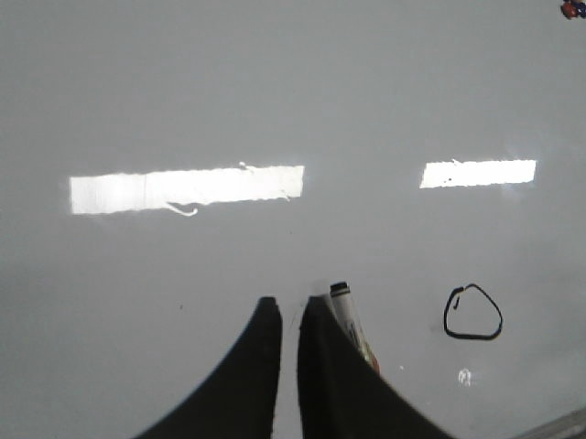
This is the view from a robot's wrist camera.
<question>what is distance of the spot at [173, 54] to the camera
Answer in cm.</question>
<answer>33.2 centimetres, roughly.</answer>
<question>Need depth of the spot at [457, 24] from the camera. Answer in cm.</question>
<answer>Close to 50.8 centimetres.</answer>
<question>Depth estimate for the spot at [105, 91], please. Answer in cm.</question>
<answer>30.1 centimetres.</answer>
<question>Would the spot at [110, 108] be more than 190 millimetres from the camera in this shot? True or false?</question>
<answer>True.</answer>
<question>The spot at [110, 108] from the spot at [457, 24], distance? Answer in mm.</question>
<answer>I get 392 millimetres.</answer>
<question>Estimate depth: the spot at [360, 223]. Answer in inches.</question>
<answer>I'd estimate 14.7 inches.</answer>
